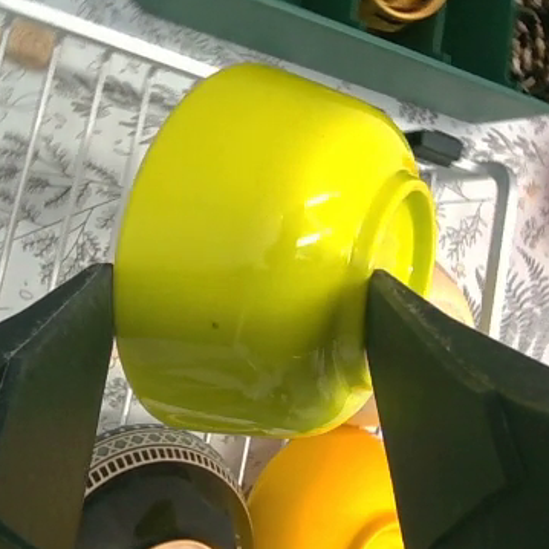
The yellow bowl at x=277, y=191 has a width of 60 mm.
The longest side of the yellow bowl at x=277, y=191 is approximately 93 mm.
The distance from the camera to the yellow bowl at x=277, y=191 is 133 mm.
